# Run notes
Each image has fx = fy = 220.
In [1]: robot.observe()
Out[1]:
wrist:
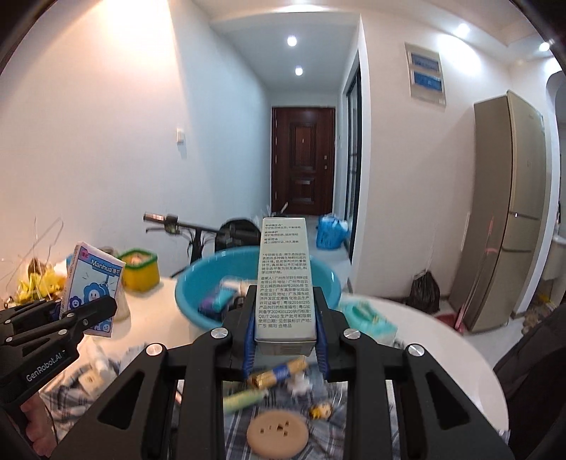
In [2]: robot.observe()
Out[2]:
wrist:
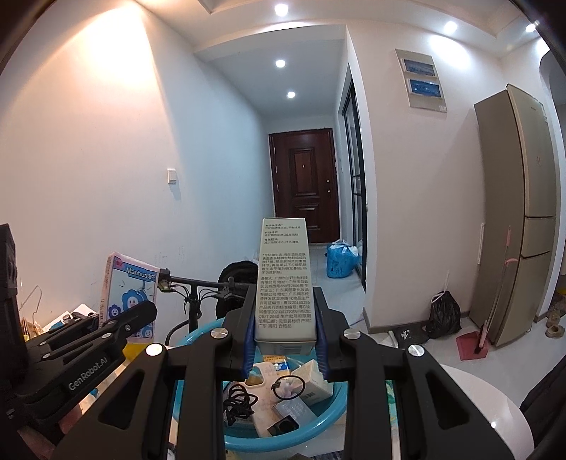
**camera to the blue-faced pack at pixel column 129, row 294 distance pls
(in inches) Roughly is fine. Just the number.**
6

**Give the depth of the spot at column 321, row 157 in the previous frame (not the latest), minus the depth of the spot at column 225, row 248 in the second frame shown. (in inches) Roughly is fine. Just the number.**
74

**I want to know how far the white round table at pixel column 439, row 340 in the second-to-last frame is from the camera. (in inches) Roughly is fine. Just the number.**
14

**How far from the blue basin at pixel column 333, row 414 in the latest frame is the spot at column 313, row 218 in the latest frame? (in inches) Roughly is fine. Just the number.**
155

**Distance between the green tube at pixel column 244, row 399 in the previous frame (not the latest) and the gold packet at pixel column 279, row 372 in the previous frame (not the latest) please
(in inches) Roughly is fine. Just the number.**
3

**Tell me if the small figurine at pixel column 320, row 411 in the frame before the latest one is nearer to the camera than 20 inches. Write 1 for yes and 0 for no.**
1

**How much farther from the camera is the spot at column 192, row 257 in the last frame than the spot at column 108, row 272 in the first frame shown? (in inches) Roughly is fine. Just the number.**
51

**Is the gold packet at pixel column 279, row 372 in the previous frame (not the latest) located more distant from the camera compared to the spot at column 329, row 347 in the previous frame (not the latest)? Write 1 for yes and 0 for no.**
1

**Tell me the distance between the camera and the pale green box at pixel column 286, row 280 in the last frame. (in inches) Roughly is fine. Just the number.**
4

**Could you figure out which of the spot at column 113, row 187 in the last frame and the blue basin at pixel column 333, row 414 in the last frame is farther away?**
spot at column 113, row 187 in the last frame

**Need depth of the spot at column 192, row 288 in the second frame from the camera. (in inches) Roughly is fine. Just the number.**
29

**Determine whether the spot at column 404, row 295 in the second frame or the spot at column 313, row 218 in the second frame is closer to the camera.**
spot at column 404, row 295 in the second frame

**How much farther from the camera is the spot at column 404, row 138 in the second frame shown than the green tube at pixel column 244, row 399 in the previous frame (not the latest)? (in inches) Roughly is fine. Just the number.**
35

